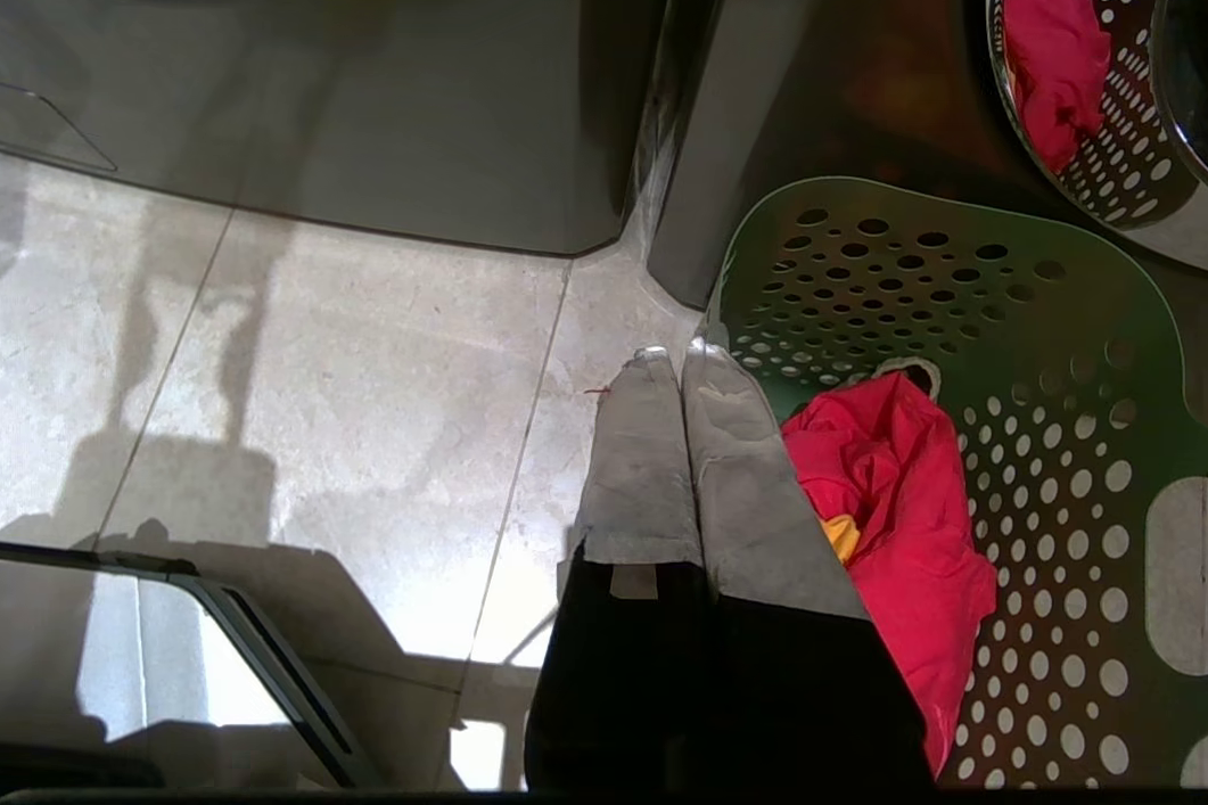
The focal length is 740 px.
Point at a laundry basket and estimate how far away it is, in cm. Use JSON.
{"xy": [1026, 326], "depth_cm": 50.9}
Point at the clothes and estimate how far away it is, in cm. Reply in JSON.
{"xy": [898, 522], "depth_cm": 49.2}
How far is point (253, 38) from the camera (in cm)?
46.7
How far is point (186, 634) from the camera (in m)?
0.40
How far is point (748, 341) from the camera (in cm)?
62.2
